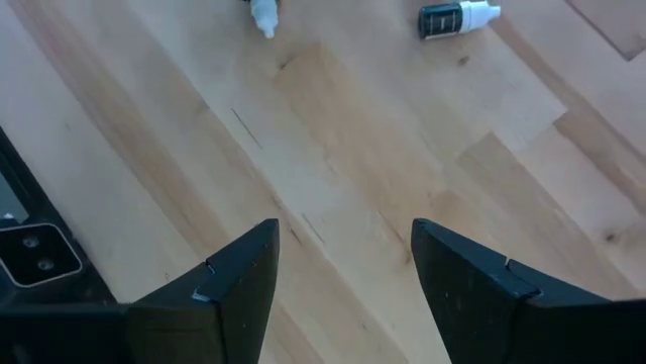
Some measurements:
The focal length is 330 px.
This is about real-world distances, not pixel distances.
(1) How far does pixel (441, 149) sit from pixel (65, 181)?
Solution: 10.8in
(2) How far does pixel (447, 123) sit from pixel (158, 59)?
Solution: 8.3in
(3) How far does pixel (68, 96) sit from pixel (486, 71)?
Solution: 12.0in
